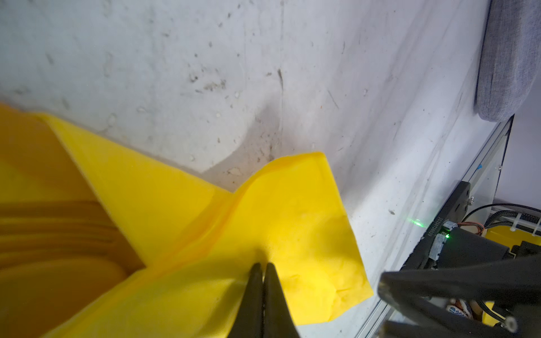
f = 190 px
So how far away from us is the surface at (458, 286) in this picture? -> 8.2 centimeters
dist the surface at (458, 286) to the surface at (236, 63)? -> 12.9 centimeters
Distance from camera to the surface at (236, 63): does it exceed 3 centimeters? Write 1 for yes and 0 for no. -> 1
